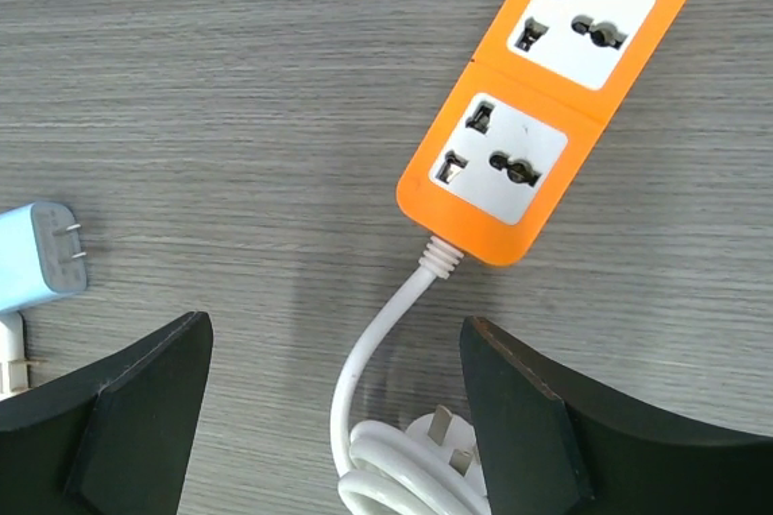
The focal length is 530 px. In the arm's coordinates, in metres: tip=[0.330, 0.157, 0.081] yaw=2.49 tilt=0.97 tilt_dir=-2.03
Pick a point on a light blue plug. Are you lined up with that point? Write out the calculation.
Light blue plug: pixel (19, 255)
Spot straight below the gripper: (370, 324)
Error right in the picture ≈ -0.150 m
Error up in the picture ≈ 0.028 m
Picture right, in the arm's axes = (cos(yaw), sin(yaw)) = (cos(2.49), sin(2.49)) = (-0.795, 0.606)
Picture up, in the arm's axes = (-sin(yaw), cos(yaw)) = (-0.606, -0.795)
Move = error right × picture right + error up × picture up = -0.150 × (-0.795, 0.606) + 0.028 × (-0.606, -0.795) = (0.102, -0.113) m
Target = tip + move = (0.330, 0.157) + (0.102, -0.113) = (0.432, 0.044) m
Distance to move = √(0.102² + (-0.113)²) = 0.152 m
Lined up (within 0.02 m)? 0.152 ≥ 0.02, so no
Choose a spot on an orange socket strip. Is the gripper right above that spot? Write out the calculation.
Orange socket strip: pixel (588, 11)
Spot straight below the gripper: (370, 324)
Error right in the picture ≈ 0.074 m
Error up in the picture ≈ 0.101 m
Picture right, in the arm's axes = (cos(yaw), sin(yaw)) = (cos(2.49), sin(2.49)) = (-0.795, 0.606)
Picture up, in the arm's axes = (-sin(yaw), cos(yaw)) = (-0.606, -0.795)
Move = error right × picture right + error up × picture up = 0.074 × (-0.795, 0.606) + 0.101 × (-0.606, -0.795) = (-0.120, -0.035) m
Target = tip + move = (0.330, 0.157) + (-0.120, -0.035) = (0.210, 0.122) m
Distance to move = √((-0.120)² + (-0.035)²) = 0.125 m
Lined up (within 0.02 m)? 0.125 ≥ 0.02, so no
